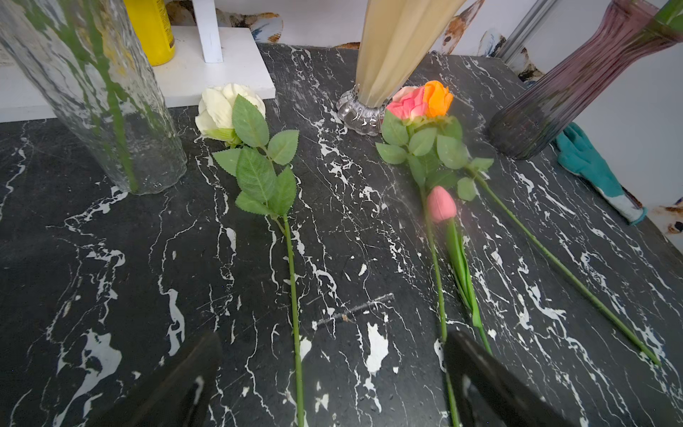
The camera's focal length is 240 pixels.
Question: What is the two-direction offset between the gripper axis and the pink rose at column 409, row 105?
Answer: The in-plane displacement from the gripper axis to the pink rose at column 409, row 105 amounts to 0.120m to the right and 0.053m up.

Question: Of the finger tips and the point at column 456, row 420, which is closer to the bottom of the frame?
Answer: The point at column 456, row 420 is nearer the bottom of the frame than the finger tips.

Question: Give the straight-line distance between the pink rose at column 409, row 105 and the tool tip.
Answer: 0.370m away.

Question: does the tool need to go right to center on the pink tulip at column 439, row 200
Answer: yes

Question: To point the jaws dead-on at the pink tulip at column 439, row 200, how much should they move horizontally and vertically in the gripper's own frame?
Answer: It's 0.139m to the right and 0.045m down in the gripper's frame.

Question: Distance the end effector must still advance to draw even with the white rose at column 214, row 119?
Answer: 0.237m or so.

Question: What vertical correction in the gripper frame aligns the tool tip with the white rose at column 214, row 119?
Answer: For the arm to point straight at the white rose at column 214, row 119, its up/down shift in the gripper's own frame is 0.048m up.

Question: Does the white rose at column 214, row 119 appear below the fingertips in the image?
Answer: No.

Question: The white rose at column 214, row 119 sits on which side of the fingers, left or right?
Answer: The answer is left.

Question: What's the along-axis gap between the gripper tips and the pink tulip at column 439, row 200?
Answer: Around 0.221m to go.

